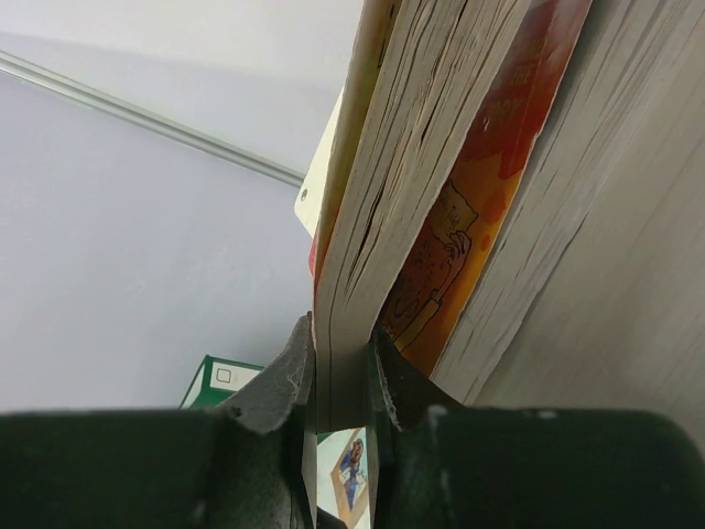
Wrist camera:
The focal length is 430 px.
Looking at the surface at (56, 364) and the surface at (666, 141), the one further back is the surface at (56, 364).
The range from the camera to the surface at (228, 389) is 73.7 centimetres.
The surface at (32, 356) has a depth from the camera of 82.5 centimetres.
